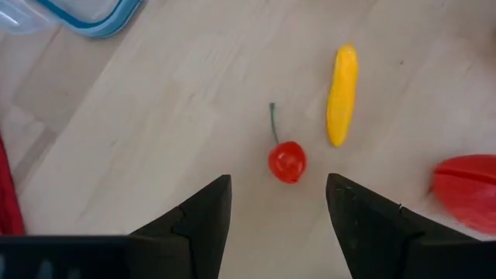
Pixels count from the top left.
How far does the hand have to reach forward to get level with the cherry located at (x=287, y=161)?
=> 37 millimetres
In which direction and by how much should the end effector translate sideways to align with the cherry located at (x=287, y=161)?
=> 11 millimetres to the right
